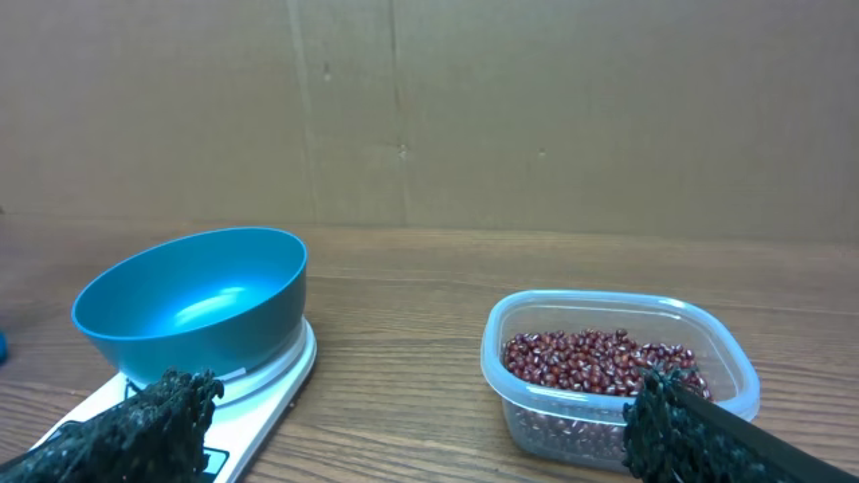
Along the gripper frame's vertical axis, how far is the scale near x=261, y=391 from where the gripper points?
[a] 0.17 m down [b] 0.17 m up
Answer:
a
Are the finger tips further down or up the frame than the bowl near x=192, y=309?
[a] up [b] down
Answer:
b
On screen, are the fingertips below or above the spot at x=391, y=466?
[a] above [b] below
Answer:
a
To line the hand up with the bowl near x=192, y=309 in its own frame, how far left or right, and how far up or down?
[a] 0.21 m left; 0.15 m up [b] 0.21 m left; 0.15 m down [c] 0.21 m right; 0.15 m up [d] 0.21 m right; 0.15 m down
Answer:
b
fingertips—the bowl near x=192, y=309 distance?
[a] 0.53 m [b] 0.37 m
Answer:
b
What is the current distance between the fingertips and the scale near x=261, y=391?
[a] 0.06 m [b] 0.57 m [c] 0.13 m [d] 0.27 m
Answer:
d
